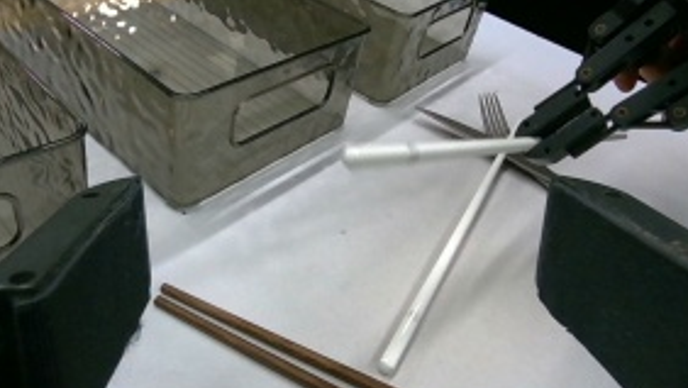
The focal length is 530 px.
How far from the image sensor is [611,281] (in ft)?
0.276

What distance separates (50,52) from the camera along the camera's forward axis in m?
0.309

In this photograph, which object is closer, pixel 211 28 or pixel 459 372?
pixel 459 372

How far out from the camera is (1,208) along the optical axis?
26.0cm

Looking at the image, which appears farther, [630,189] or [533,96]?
[533,96]

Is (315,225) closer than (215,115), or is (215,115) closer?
(215,115)

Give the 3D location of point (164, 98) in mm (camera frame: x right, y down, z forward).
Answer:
(-85, -45, 243)

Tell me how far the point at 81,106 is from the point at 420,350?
24.0cm

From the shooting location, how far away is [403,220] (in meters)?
0.324

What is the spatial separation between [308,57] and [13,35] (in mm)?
209

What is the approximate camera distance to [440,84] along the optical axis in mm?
459

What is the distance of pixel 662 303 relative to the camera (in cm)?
7.6

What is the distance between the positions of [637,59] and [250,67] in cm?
26.5

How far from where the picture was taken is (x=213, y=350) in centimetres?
23.4

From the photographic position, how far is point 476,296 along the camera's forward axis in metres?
0.293

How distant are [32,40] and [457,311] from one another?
0.995 feet

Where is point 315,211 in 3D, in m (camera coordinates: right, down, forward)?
(-0.017, 0.010, 0.314)

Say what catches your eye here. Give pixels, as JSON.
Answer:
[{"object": "smoky transparent plastic bins", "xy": [189, 59]}]
